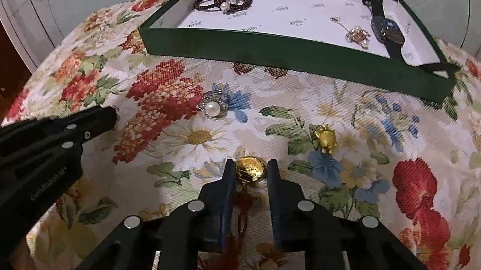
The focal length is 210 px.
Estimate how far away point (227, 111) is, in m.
0.156
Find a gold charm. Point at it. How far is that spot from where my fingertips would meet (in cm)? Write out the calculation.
Where the fingertips would meet: pixel (253, 172), depth: about 12.9 cm
Gold charm: pixel (250, 168), depth: about 11.8 cm
Ahead = object depth - fingertip depth = 11.8 - 12.9 = -1.1 cm
Right of the fingertips: about -0.2 cm
Down from the fingertips: about -0.6 cm
Distance = sqrt(ahead^2 + right^2 + down^2) = sqrt((-1.1)^2 + (-0.2)^2 + (-0.6)^2) = 1.3 cm
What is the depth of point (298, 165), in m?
0.129
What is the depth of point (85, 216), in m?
0.104
